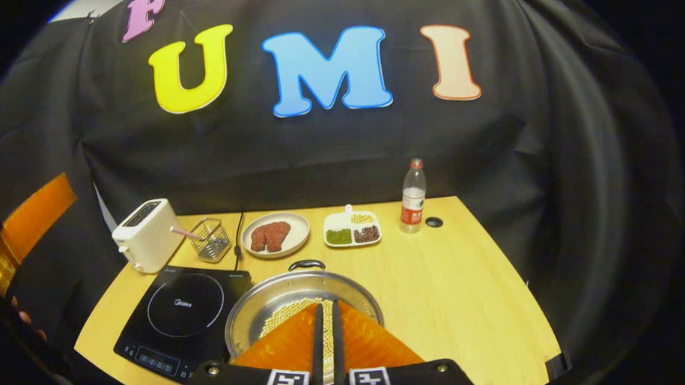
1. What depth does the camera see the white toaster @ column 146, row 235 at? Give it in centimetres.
47.7 centimeters
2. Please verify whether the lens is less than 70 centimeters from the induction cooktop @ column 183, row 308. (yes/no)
yes
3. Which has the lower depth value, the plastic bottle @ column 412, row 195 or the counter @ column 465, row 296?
the counter
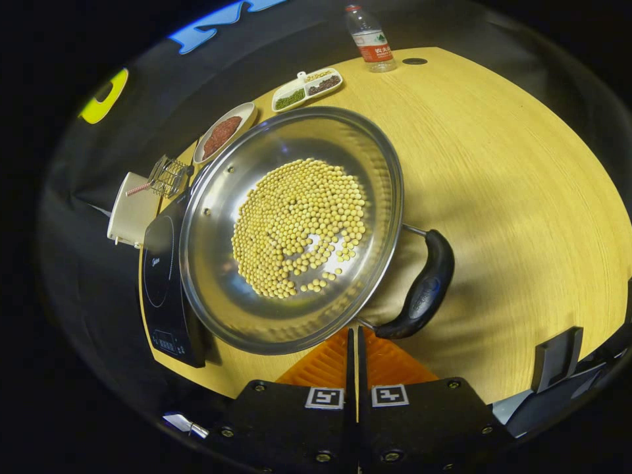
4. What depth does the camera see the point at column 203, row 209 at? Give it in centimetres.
27.1 centimeters
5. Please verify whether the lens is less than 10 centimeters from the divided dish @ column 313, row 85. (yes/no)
no
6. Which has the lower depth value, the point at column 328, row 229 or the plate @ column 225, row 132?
the point at column 328, row 229
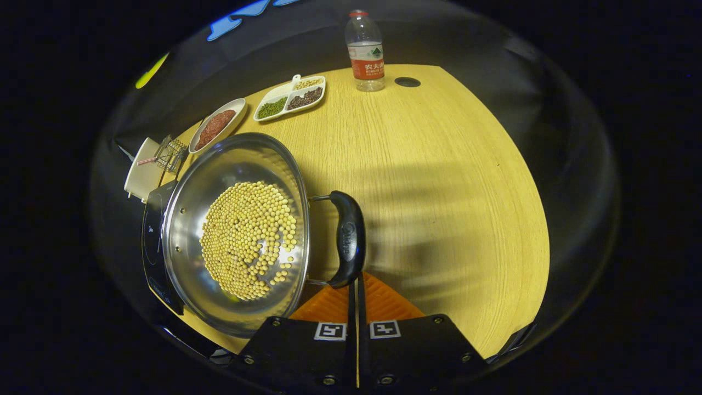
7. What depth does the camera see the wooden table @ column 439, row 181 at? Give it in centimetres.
19.1 centimeters
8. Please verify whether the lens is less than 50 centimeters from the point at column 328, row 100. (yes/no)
yes
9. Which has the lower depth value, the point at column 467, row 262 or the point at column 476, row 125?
the point at column 467, row 262
